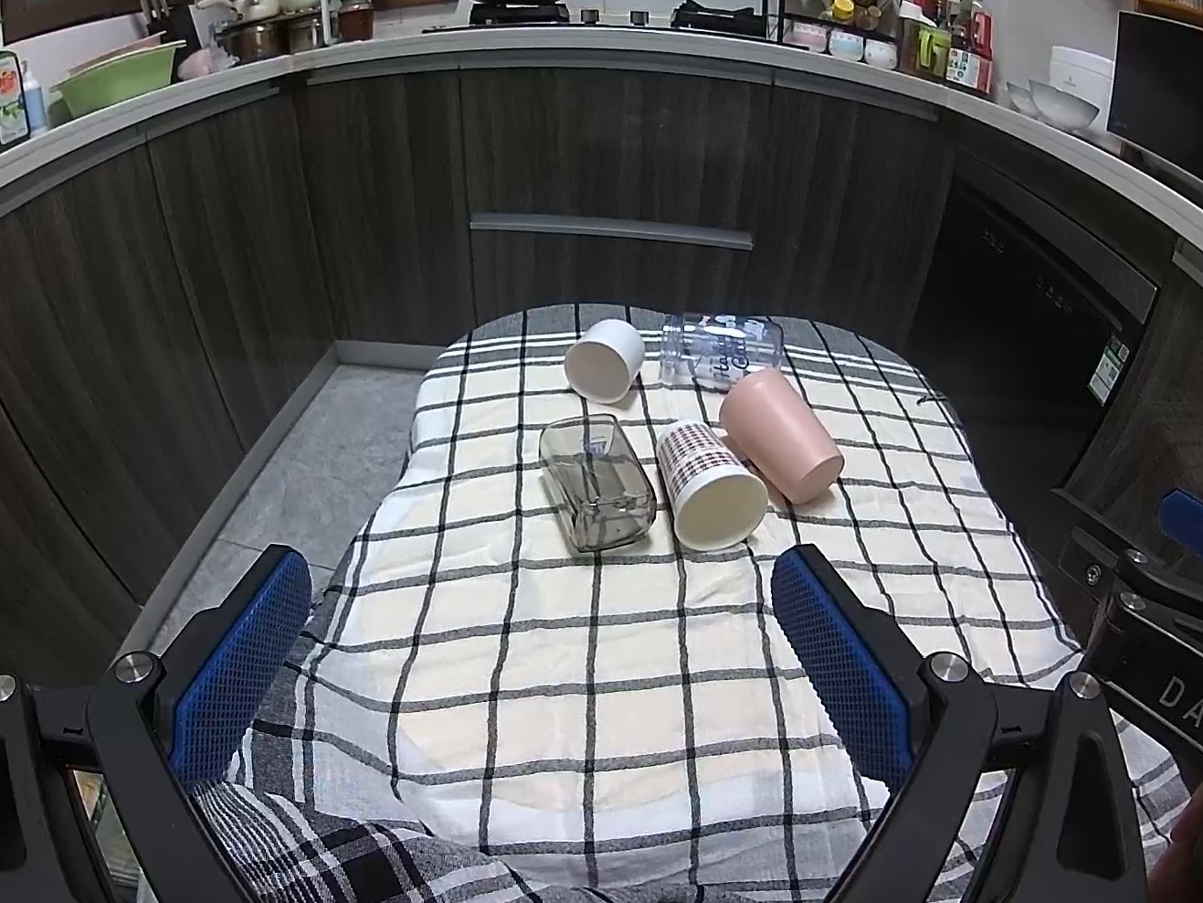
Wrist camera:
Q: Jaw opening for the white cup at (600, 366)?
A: approx. 8.4 cm
